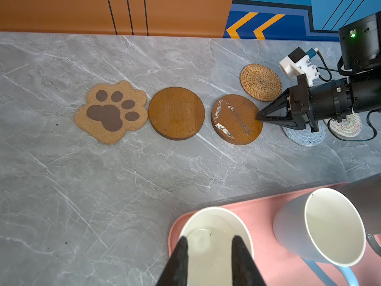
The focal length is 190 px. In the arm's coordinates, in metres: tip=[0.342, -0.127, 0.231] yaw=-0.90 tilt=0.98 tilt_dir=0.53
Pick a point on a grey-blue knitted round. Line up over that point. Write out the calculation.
Grey-blue knitted round: pixel (305, 140)
Where the gripper would land: (178, 250)
Error right in the picture ≈ 0.258 m
Error up in the picture ≈ 0.193 m
Picture right, in the arm's axes = (cos(yaw), sin(yaw)) = (cos(-0.90), sin(-0.90)) = (0.622, -0.783)
Picture up, in the arm's axes = (-sin(yaw), cos(yaw)) = (0.783, 0.622)
Move = error right × picture right + error up × picture up = 0.258 × (0.622, -0.783) + 0.193 × (0.783, 0.622) = (0.312, -0.082) m
New position = tip + move = (0.342, -0.127) + (0.312, -0.082) = (0.654, -0.209) m
Length of the move = √(0.312² + (-0.082)²) = 0.323 m
Already lined up (within 0.02 m)? 0.323 ≥ 0.02, so no
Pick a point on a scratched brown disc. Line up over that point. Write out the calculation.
Scratched brown disc: pixel (236, 120)
Where the gripper would land: (178, 250)
Error right in the picture ≈ 0.100 m
Error up in the picture ≈ 0.218 m
Picture right, in the arm's axes = (cos(yaw), sin(yaw)) = (cos(-0.90), sin(-0.90)) = (0.622, -0.783)
Picture up, in the arm's axes = (-sin(yaw), cos(yaw)) = (0.783, 0.622)
Move = error right × picture right + error up × picture up = 0.100 × (0.622, -0.783) + 0.218 × (0.783, 0.622) = (0.233, 0.057) m
New position = tip + move = (0.342, -0.127) + (0.233, 0.057) = (0.575, -0.070) m
Length of the move = √(0.233² + 0.057²) = 0.240 m
Already lined up (within 0.02 m)? 0.240 ≥ 0.02, so no
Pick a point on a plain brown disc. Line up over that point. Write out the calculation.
Plain brown disc: pixel (177, 113)
Where the gripper would land: (178, 250)
Error right in the picture ≈ -0.020 m
Error up in the picture ≈ 0.216 m
Picture right, in the arm's axes = (cos(yaw), sin(yaw)) = (cos(-0.90), sin(-0.90)) = (0.622, -0.783)
Picture up, in the arm's axes = (-sin(yaw), cos(yaw)) = (0.783, 0.622)
Move = error right × picture right + error up × picture up = -0.020 × (0.622, -0.783) + 0.216 × (0.783, 0.622) = (0.157, 0.150) m
New position = tip + move = (0.342, -0.127) + (0.157, 0.150) = (0.499, 0.023) m
Length of the move = √(0.157² + 0.150²) = 0.217 m
Already lined up (within 0.02 m)? 0.217 ≥ 0.02, so no
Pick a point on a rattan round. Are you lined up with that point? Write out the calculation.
Rattan round: pixel (260, 82)
Where the gripper would land: (178, 250)
Error right in the picture ≈ 0.171 m
Error up in the picture ≈ 0.329 m
Picture right, in the arm's axes = (cos(yaw), sin(yaw)) = (cos(-0.90), sin(-0.90)) = (0.622, -0.783)
Picture up, in the arm's axes = (-sin(yaw), cos(yaw)) = (0.783, 0.622)
Move = error right × picture right + error up × picture up = 0.171 × (0.622, -0.783) + 0.329 × (0.783, 0.622) = (0.364, 0.071) m
New position = tip + move = (0.342, -0.127) + (0.364, 0.071) = (0.706, -0.056) m
Length of the move = √(0.364² + 0.071²) = 0.371 m
Lined up (within 0.02 m)? 0.371 ≥ 0.02, so no
